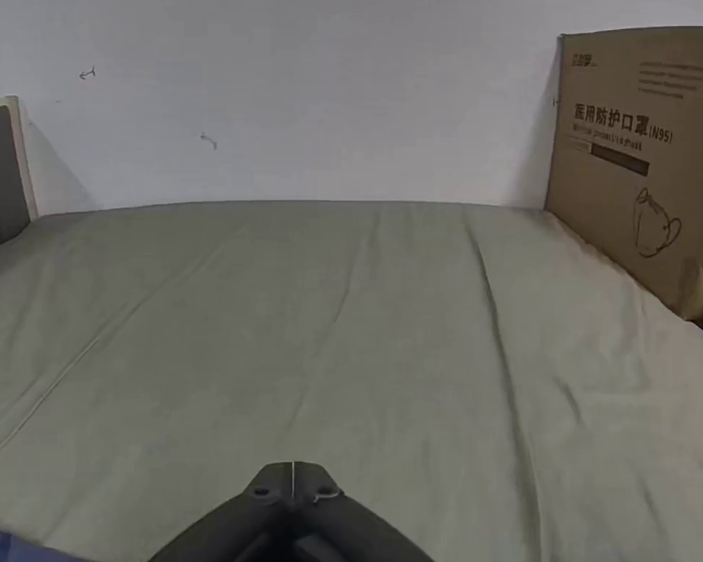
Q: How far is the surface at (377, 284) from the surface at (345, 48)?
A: The surface at (345, 48) lies at a distance from the surface at (377, 284) of about 63.0 cm.
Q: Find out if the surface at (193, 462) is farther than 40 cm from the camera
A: no
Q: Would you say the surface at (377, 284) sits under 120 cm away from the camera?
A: yes
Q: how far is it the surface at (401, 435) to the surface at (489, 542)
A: The Euclidean distance from the surface at (401, 435) to the surface at (489, 542) measures 12.6 cm.
